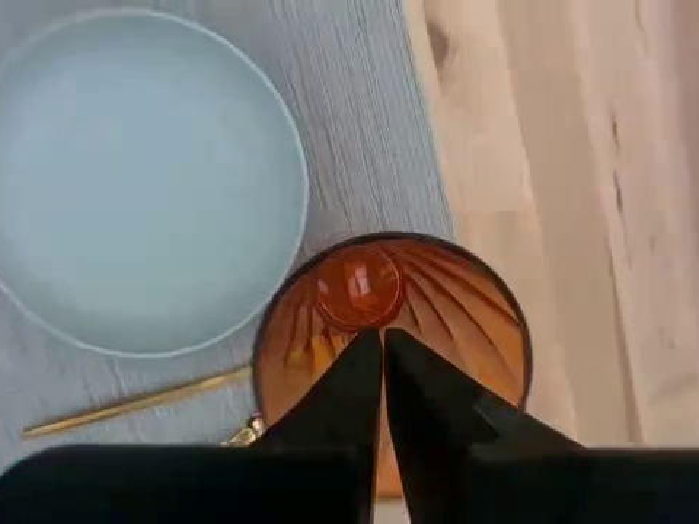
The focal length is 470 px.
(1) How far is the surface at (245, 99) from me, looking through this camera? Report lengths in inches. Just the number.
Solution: 10.8
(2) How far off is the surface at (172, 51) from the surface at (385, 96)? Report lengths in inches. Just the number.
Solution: 5.0
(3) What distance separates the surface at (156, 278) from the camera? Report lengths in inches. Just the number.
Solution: 11.4
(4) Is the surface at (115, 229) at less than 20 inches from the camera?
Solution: yes
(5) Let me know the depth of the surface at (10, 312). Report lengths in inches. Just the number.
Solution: 11.6
